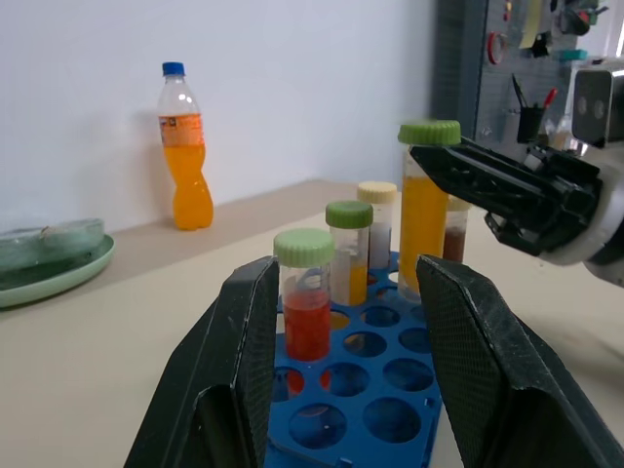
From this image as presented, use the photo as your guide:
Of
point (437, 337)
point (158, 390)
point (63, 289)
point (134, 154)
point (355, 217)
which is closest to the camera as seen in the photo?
point (158, 390)

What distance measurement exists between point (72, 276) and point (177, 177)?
0.222m

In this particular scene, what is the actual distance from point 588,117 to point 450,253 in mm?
136

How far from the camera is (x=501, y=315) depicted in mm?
69

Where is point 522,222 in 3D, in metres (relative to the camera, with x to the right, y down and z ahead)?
(0.118, -0.008, 0.215)

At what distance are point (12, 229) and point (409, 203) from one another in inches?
21.01

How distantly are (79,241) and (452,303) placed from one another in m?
0.466

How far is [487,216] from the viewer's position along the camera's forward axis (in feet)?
0.819

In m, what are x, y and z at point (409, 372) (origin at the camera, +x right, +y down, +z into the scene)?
(0.056, 0.079, 0.221)

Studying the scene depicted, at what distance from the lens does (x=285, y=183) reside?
2.769ft

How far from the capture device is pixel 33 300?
1.321ft

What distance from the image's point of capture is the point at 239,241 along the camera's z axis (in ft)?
1.809

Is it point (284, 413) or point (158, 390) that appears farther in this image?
point (284, 413)

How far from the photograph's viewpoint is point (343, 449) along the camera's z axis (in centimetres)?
16.8

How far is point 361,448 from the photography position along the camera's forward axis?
0.169m

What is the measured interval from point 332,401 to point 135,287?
12.33 inches

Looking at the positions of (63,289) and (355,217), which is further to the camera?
(63,289)

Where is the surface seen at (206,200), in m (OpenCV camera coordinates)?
(-0.169, -0.057, 0.604)

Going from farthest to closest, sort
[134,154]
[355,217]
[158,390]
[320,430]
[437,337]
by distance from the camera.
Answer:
[134,154]
[355,217]
[320,430]
[437,337]
[158,390]

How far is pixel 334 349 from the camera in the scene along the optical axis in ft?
0.781

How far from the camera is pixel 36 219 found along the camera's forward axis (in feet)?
1.708

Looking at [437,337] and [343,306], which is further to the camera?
[343,306]

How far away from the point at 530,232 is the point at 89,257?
0.457 m
